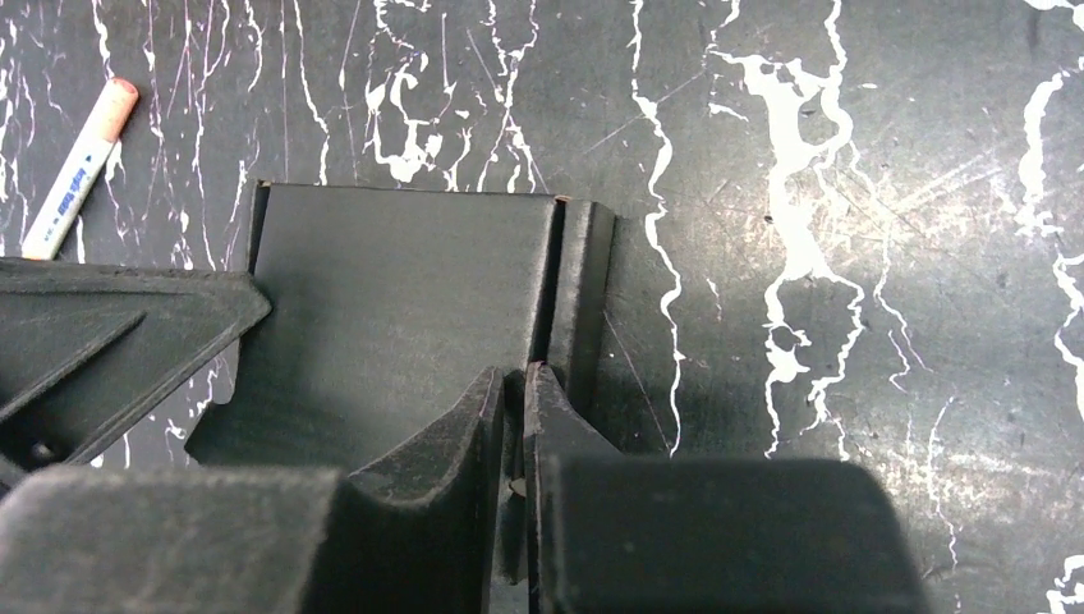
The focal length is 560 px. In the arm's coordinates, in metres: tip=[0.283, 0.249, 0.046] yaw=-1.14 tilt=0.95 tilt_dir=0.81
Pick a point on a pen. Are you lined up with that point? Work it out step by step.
Pen: at (79, 172)
Going straight down, the gripper lands at: (566, 364)
Error right in the image ≈ -0.267 m
Error up in the image ≈ 0.089 m
Image right, in the arm's axes = (cos(yaw), sin(yaw)) = (cos(-1.14), sin(-1.14)) = (0.418, -0.909)
Image up, in the arm's axes = (-sin(yaw), cos(yaw)) = (0.909, 0.418)
Move = error right * image right + error up * image up = -0.267 * (0.418, -0.909) + 0.089 * (0.909, 0.418) = (-0.031, 0.280) m
New position = tip + move = (0.283, 0.249) + (-0.031, 0.280) = (0.252, 0.529) m
Length of the move = sqrt((-0.031)^2 + 0.280^2) = 0.282 m
Lined up (within 0.02 m)? 0.282 >= 0.02, so no
